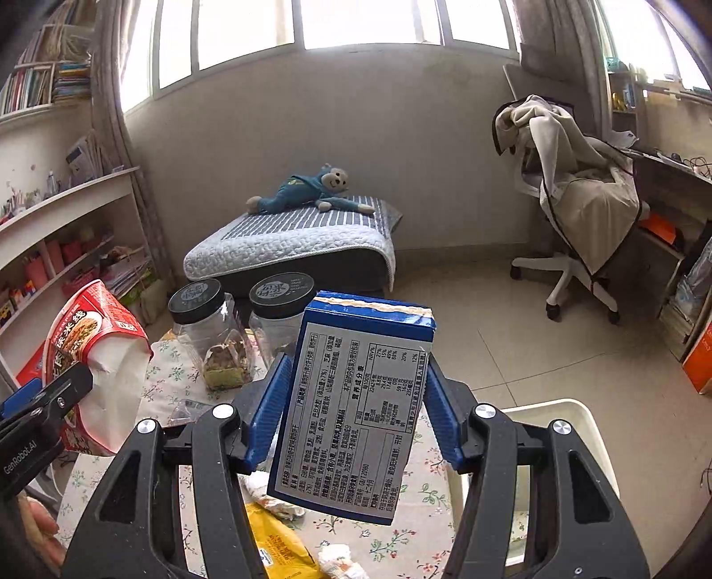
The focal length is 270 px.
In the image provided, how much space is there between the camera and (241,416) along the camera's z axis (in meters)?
0.074

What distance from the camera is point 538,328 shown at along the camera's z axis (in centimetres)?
81.3

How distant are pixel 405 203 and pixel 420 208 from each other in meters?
0.073

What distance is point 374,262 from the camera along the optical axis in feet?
1.991

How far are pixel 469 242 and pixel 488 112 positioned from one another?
646mm

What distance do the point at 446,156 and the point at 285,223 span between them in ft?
2.536

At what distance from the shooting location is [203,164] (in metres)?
1.015

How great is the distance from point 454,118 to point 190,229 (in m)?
1.335

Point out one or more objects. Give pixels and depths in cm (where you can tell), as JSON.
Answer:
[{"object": "blue box", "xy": [352, 409], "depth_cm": 9.6}, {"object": "white bin", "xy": [591, 434]}]

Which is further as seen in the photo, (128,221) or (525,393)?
(128,221)

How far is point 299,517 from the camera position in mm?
226

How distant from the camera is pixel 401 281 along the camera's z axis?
1178 mm

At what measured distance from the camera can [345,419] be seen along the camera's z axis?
9.5 cm

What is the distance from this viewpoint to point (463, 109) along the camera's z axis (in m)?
0.931

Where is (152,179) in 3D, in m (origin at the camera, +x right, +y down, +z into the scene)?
(-1.021, -0.562, 1.012)

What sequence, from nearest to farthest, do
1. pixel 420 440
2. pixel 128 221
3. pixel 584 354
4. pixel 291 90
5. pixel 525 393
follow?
pixel 420 440
pixel 525 393
pixel 584 354
pixel 291 90
pixel 128 221

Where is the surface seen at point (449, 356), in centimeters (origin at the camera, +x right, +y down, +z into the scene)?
(27.9, 19.3, 77.6)

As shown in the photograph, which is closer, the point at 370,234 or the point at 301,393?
the point at 301,393
